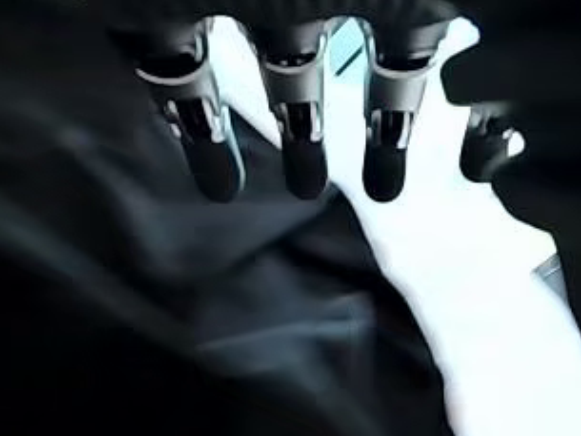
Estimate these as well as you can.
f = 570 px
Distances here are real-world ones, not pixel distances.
1. Measure how far pixel x=486, y=4 and pixel x=473, y=94 are from each other. Tell me briefly.
Around 1.2 cm.
2. depth of pixel x=486, y=4
Answer in a sentence.
Its depth is about 6.1 cm.
3. how far pixel x=543, y=162 from pixel x=349, y=16
Tell me briefly.
Just about 3.6 cm.
4. depth of pixel x=117, y=19
Tell me briefly.
Roughly 8.7 cm.
5. For this image, is pixel x=543, y=162 less than 10 cm away from the camera? Yes or no?
Yes
6. Give the depth of pixel x=473, y=94 relative to the camera. Tell me briefly.
Maybe 7.0 cm.
